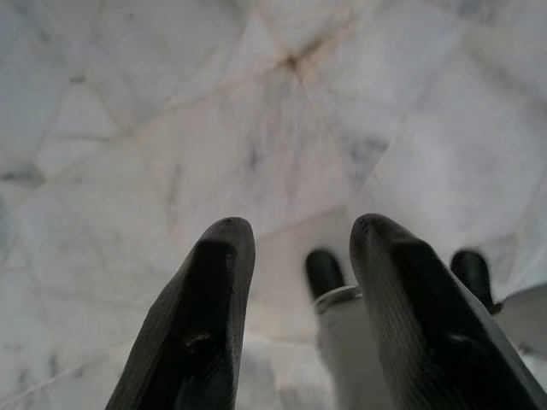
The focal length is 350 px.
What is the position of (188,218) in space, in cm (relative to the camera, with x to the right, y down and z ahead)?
(-18.3, 2.2, 71.8)

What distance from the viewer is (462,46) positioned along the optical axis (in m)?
0.691

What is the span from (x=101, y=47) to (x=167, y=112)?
0.273 meters

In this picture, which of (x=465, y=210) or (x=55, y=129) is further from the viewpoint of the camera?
(x=55, y=129)

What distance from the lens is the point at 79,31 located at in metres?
0.837

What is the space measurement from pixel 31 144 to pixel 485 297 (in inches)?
41.29

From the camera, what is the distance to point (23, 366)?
2.439 feet

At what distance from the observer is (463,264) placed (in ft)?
2.165

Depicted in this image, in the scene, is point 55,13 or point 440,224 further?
point 55,13

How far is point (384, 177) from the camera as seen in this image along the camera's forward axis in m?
0.686

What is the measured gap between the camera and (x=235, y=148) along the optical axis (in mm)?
716

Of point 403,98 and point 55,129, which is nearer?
point 403,98

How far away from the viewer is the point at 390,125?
2.267 feet

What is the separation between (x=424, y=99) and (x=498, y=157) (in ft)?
0.600

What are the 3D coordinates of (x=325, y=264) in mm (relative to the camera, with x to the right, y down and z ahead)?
(93, 109, 665)

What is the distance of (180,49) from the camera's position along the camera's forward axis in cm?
75.9

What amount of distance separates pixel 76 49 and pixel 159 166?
15.57 inches

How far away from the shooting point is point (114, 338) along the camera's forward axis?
722 millimetres

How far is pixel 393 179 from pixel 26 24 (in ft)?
3.137

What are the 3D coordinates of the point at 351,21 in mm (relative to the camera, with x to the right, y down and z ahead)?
(155, -387, 711)

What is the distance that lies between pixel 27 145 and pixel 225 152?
507mm
